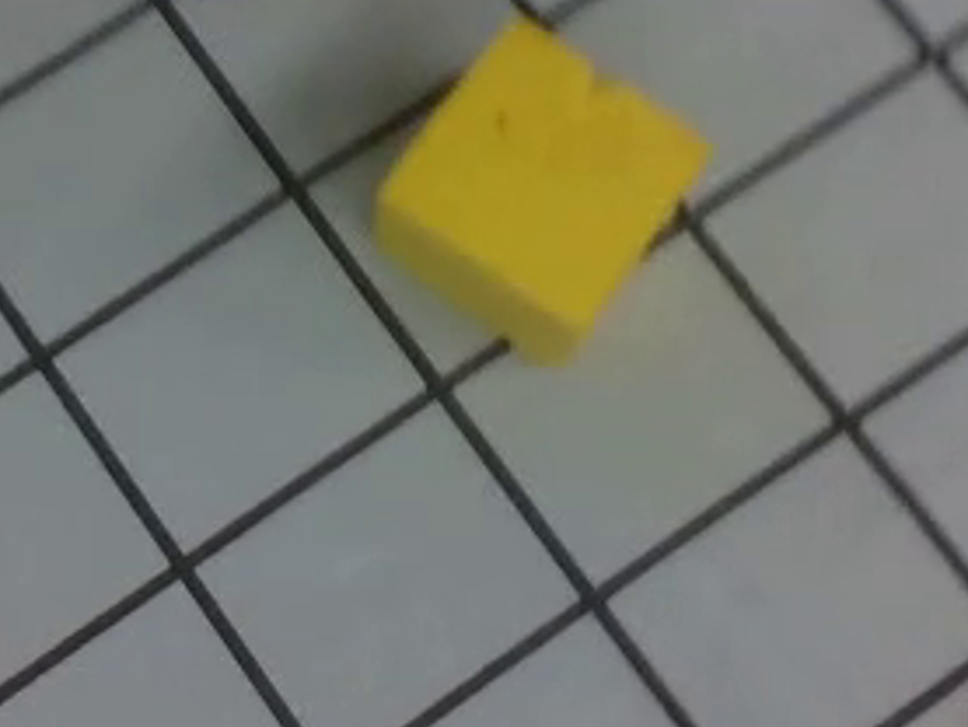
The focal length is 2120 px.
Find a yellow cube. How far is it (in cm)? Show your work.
Location: (543, 176)
Endpoints: (453, 303), (608, 84)
Span in the image = √((608 - 453)² + (303 - 84)²) = 268 px
Real span ≈ 4.1 cm
Depth = focal length · real span / span in the image = 2120 · 4.1 / 268 = 32.4 cm
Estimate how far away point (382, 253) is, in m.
0.334
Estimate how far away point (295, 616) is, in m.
0.320
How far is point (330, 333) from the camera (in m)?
0.332
